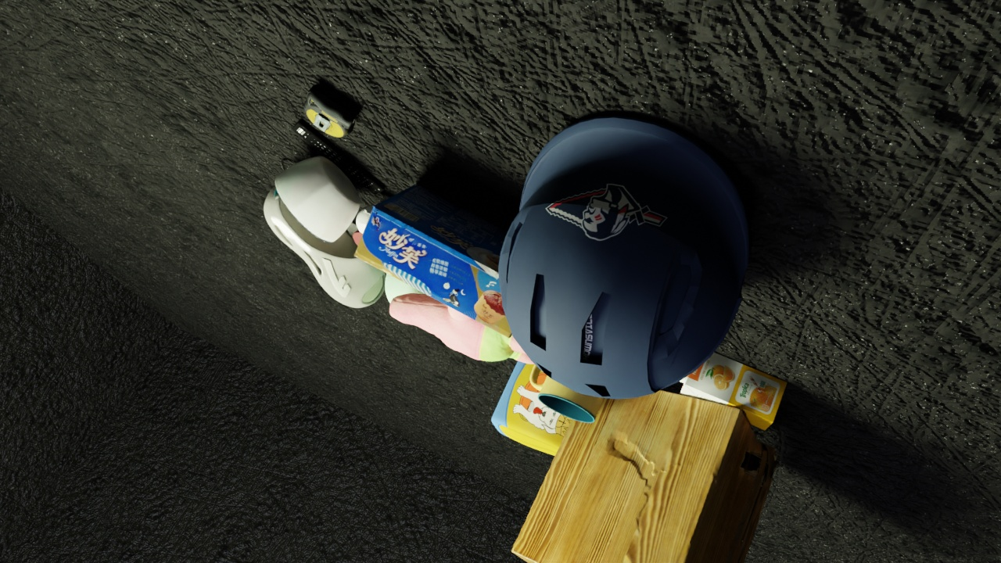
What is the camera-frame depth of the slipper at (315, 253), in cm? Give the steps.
Edge pixels: (271, 190), (373, 304)
Physical span parallel to the image plane ≈ 24.3 cm
Span in pixels = √((373 - 271)² + (304 - 190)²) = 153 px
Focal length ≈ 720 px
Distance from the camera = focal length × physical span / span in pixels = 720 × 24.3 / 153 = 114.4 cm
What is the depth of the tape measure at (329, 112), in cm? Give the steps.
Edge pixels: (307, 95), (354, 122)
Physical span parallel to the image plane ≈ 6.4 cm
Span in pixels = √((354 - 307)² + (122 - 95)²) = 54 px
Distance from the camera = focal length × physical span / span in pixels = 720 × 6.4 / 54 = 85.3 cm
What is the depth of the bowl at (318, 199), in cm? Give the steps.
Edge pixels: (287, 168), (348, 229)
Physical span parallel to the image plane ≈ 11.7 cm
Span in pixels = √((348 - 287)² + (229 - 168)²) = 86 px
Distance from the camera = focal length × physical span / span in pixels = 720 × 11.7 / 86 = 98.0 cm
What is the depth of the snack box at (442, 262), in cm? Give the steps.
Edge pixels: (357, 248), (511, 332)
Physical span parallel to the image plane ≈ 21.1 cm
Span in pixels = √((511 - 357)² + (332 - 248)²) = 175 px
Distance from the camera = focal length × physical span / span in pixels = 720 × 21.1 / 175 = 86.8 cm
